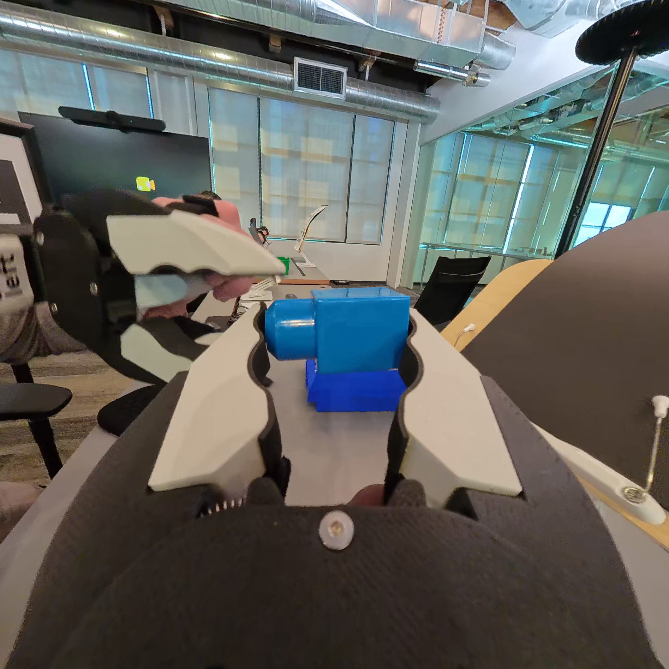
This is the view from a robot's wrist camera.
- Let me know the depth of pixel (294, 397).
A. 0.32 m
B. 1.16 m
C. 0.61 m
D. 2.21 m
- C
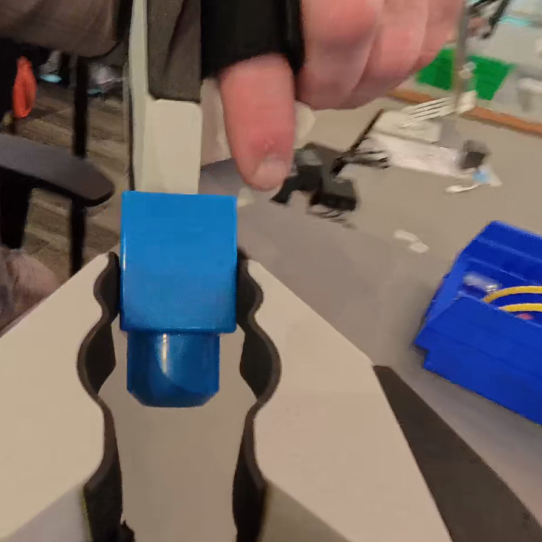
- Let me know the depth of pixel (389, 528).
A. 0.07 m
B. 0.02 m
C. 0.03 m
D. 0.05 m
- A
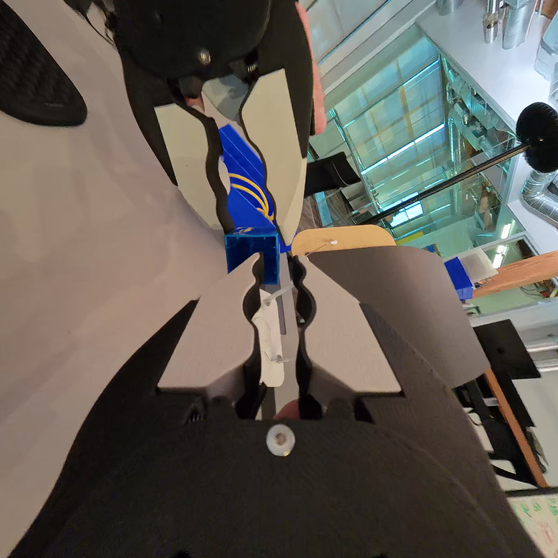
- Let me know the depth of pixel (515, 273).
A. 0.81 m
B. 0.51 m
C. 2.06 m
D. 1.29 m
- C
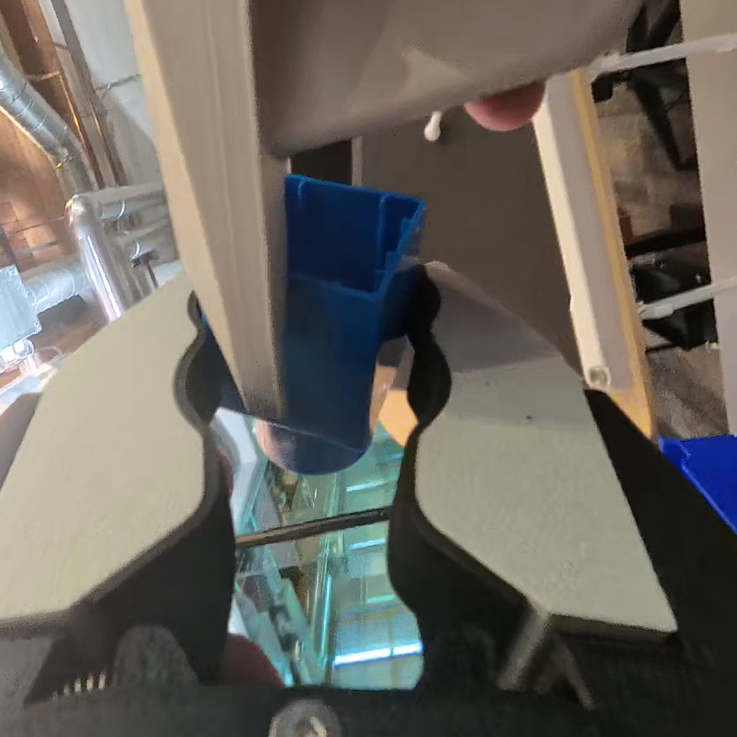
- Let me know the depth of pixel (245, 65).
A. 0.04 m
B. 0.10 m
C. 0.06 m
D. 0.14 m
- C
